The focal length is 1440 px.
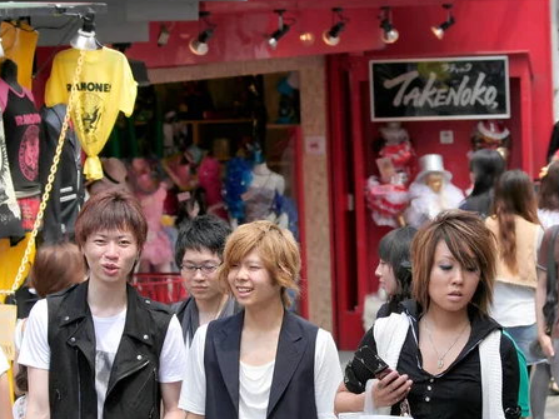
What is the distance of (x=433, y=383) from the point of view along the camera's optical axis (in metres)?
4.51

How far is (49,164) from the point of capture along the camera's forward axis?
7.92 m

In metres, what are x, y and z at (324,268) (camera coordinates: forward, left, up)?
(14.01, -0.44, -0.57)

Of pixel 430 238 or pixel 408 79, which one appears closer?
pixel 430 238

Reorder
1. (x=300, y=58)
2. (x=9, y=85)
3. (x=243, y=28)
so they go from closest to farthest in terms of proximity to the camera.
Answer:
(x=9, y=85)
(x=243, y=28)
(x=300, y=58)

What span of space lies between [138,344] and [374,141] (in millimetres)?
9349

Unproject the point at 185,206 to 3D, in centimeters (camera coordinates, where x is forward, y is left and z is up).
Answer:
(1194, 78, 2)

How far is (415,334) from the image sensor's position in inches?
182

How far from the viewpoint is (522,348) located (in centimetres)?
857

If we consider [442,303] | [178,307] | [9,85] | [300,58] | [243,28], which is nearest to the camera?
[442,303]

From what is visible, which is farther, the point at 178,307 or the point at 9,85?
the point at 9,85

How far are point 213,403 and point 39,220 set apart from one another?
2388 millimetres

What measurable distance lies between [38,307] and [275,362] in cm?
85

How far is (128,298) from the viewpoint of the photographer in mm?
5029

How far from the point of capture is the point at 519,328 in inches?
336

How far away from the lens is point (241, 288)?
16.1 ft

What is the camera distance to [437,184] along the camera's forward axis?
13.0m

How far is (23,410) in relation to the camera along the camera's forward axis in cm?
590

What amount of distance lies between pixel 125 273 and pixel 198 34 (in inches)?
230

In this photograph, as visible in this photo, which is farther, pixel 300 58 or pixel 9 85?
pixel 300 58

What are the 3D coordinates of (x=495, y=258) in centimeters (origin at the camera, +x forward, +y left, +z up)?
(474, -71, -16)

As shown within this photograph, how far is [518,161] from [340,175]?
1.76 meters

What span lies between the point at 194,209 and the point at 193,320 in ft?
19.9
